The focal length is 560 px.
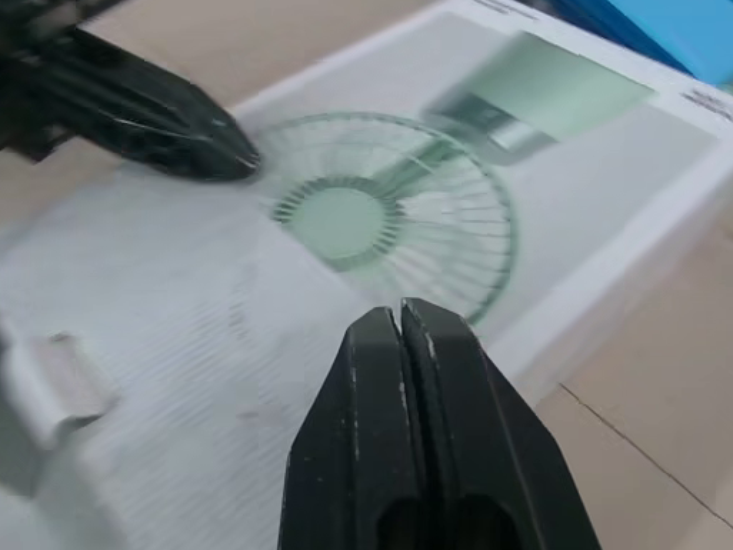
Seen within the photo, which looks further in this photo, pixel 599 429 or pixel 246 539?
pixel 599 429

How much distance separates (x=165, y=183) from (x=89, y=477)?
0.098m

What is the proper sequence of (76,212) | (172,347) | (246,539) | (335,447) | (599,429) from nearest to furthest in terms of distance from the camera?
(335,447) < (246,539) < (172,347) < (76,212) < (599,429)

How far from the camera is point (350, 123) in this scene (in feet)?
0.689

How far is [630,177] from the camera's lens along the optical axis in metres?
0.185

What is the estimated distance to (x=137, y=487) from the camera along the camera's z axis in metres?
0.126

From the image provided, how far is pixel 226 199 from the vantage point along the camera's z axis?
184mm

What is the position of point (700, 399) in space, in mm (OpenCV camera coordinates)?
(130, 49, 223)

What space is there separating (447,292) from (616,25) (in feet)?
0.852

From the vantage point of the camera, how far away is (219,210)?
18.1 cm

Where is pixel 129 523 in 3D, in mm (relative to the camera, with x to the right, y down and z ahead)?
(-52, 54, 121)

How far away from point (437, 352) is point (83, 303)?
0.123 m

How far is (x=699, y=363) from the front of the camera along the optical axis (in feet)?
0.763

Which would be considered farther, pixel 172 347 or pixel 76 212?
pixel 76 212

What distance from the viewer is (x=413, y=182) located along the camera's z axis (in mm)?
188

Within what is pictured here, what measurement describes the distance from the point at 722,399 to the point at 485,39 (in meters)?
0.175

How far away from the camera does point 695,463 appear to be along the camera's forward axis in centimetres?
20.7

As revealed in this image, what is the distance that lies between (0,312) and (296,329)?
87 millimetres

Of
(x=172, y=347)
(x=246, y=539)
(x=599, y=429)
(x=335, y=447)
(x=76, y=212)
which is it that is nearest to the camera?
(x=335, y=447)

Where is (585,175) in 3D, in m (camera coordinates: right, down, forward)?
(0.072, -0.033, 0.186)

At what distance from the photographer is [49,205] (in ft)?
0.599

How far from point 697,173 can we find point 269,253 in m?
0.140

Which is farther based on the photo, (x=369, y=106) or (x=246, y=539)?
(x=369, y=106)
